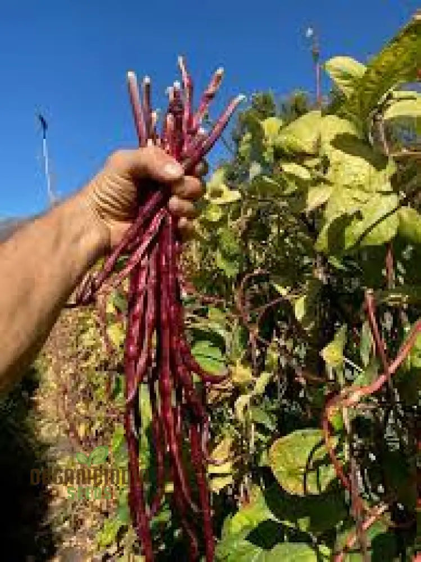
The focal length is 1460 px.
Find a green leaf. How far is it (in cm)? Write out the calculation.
Pixel: (302, 462)
Edge pixels: (287, 435), (317, 493)
Span in the image = sqrt((317 - 287)^2 + (493 - 435)^2) = 65 px
Physical span: about 7.5 cm
Distance = focal length * physical span / span in the image = 1460 * 7.5 / 65 = 168.5 cm
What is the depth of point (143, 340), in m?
1.624
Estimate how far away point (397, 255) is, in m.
1.578
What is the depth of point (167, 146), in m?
1.753
